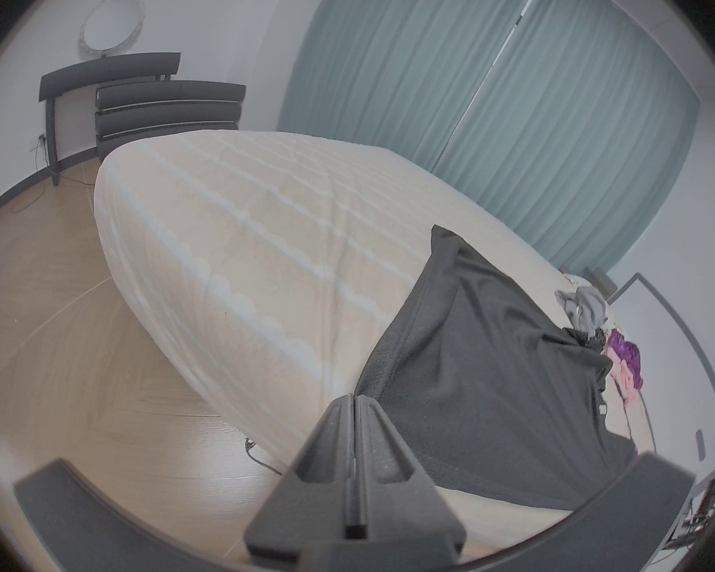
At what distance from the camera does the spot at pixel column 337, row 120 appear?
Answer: 158.5 cm
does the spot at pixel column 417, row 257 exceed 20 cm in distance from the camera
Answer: Yes
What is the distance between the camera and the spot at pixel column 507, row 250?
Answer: 62.0 cm
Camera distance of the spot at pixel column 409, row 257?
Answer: 28.6 cm
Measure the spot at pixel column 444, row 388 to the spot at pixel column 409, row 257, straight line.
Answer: 18.5 cm
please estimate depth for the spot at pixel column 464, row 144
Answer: 127.9 cm
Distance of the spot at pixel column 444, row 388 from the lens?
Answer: 14.2 cm
